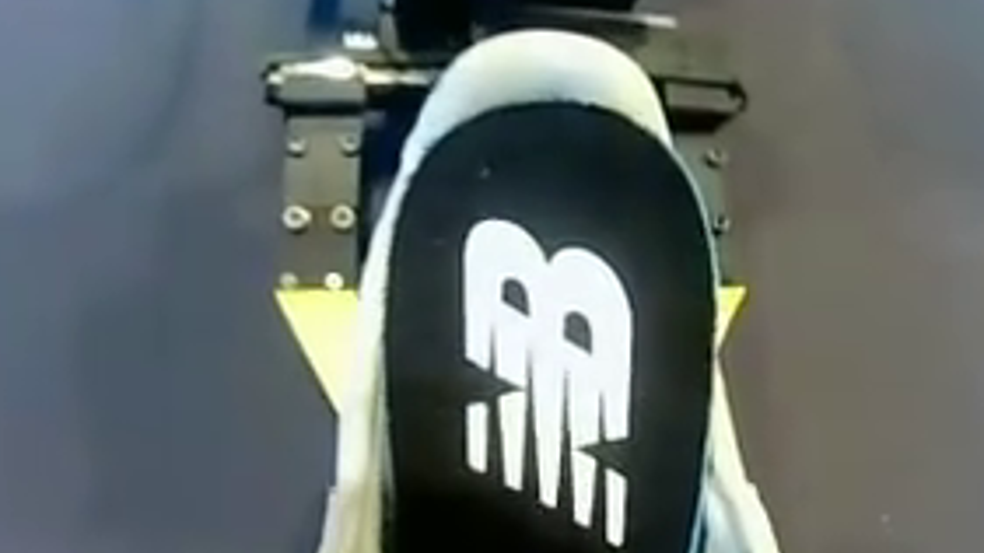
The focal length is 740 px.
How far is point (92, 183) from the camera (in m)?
0.23
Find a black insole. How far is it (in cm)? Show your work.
Location: (551, 320)
Edge pixels: (387, 506), (698, 524)
Span in pixels = √((698 - 387)² + (524 - 506)²) = 312 px
Actual span ≈ 5.6 cm
Distance from the camera = focal length × actual span / span in pixels = 740 × 5.6 / 312 = 13.3 cm
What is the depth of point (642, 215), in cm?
12.1
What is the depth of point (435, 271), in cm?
12.3
